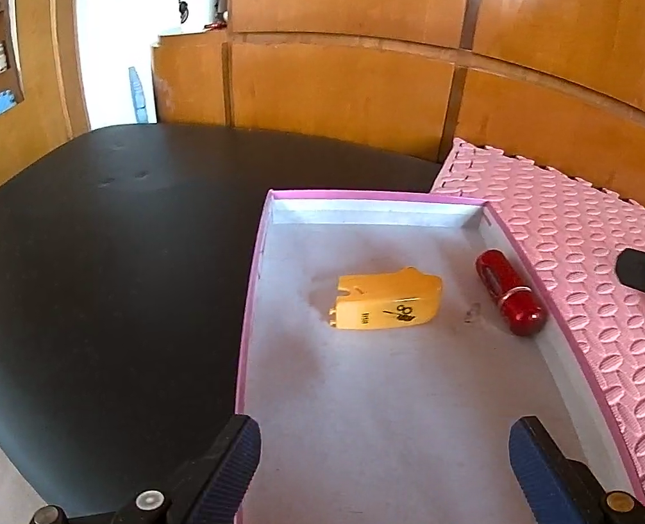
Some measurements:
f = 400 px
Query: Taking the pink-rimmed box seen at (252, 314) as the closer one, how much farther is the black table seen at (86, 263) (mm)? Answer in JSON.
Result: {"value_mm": 142}
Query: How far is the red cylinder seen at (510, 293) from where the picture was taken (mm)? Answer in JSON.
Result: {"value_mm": 239}
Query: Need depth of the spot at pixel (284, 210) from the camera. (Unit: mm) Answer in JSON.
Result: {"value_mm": 320}
